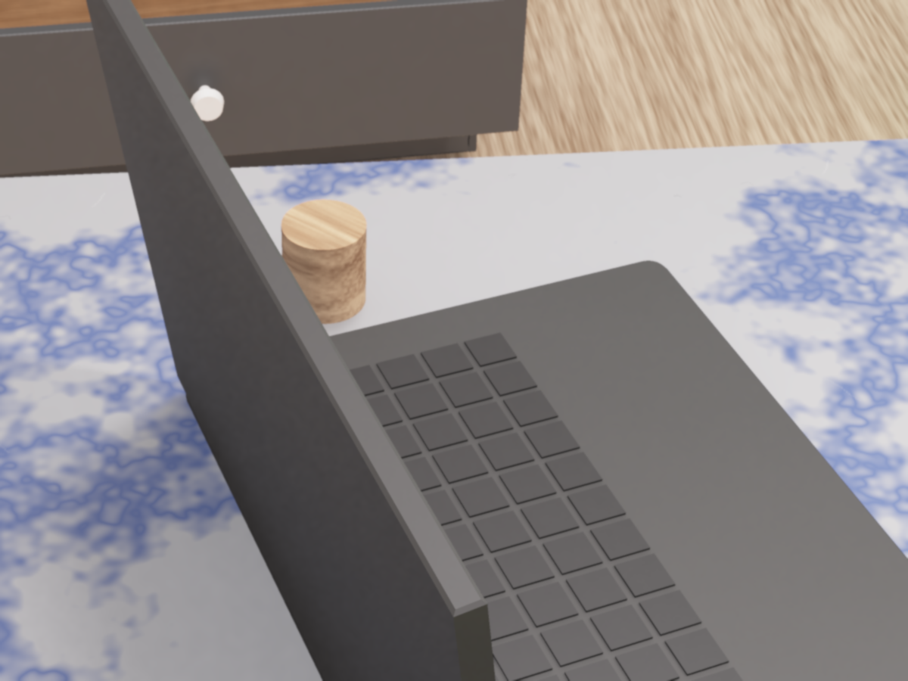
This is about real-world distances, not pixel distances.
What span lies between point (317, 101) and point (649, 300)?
90.7 cm

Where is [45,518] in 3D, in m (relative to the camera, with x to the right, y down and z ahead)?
(-0.150, 0.065, 0.711)

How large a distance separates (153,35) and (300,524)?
3.544ft

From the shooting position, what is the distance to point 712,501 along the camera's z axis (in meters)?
0.714

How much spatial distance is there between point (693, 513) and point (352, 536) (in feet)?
0.779

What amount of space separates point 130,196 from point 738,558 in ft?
1.102

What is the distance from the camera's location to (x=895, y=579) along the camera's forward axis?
687mm

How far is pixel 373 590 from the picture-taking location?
498 millimetres

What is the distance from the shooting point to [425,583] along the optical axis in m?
0.430

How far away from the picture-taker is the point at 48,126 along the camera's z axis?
163.0 centimetres

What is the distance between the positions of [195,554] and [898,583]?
251 millimetres

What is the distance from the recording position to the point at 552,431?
73.9cm

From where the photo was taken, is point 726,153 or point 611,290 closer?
point 611,290

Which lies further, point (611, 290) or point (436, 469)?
point (611, 290)

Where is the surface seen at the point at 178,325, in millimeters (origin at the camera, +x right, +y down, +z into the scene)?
(-100, -5, 703)

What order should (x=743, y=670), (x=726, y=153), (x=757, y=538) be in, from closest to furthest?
(x=743, y=670)
(x=757, y=538)
(x=726, y=153)

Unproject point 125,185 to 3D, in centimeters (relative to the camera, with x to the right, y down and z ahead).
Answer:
(-14.8, -7.0, 87.6)

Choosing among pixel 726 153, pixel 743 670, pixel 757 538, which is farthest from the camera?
pixel 726 153

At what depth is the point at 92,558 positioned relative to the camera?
2.286 ft

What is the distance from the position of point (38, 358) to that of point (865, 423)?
332 millimetres

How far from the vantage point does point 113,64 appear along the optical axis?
2.085 feet

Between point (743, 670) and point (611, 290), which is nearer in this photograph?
point (743, 670)

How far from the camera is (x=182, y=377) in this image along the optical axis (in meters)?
0.747
